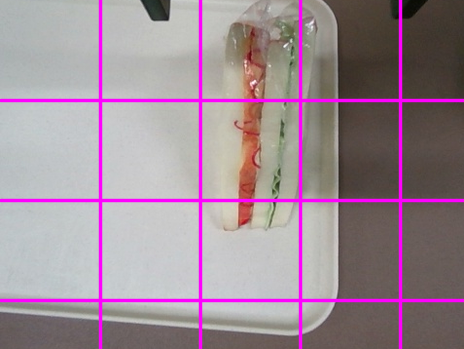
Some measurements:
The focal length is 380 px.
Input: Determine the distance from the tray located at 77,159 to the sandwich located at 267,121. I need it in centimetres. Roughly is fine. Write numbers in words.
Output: Sixteen centimetres.
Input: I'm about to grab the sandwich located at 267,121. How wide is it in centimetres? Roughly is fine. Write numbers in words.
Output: Five centimetres.
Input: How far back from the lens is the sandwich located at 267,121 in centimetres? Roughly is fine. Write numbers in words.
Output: Twenty-three centimetres.
